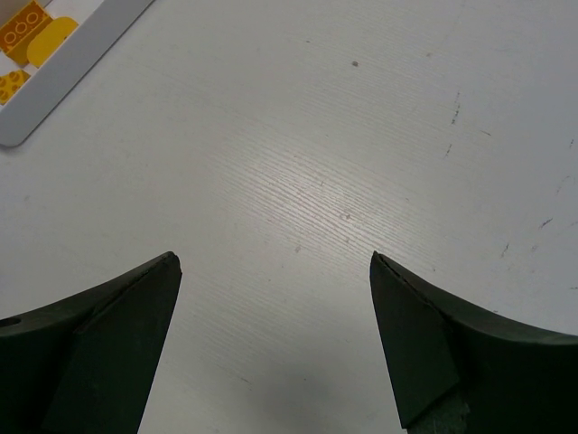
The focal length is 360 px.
In camera coordinates, the surface at (481, 31) has a depth of 34.9 cm.
Seen from the camera, of the surface at (109, 383) and the surface at (453, 93) the further one is the surface at (453, 93).
Of the surface at (33, 23) and the surface at (410, 328), the one sitting further away is the surface at (33, 23).
The surface at (57, 132) lies at roughly 38.6 cm from the camera.
The image puts the surface at (455, 278) at a depth of 31.6 cm.
The distance of the surface at (453, 93) from the surface at (109, 383) is about 36.6 cm.
